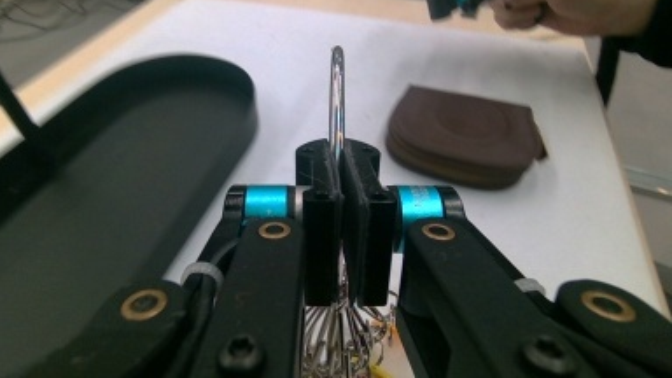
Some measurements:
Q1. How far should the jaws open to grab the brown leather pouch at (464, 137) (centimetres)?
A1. 11.1 cm

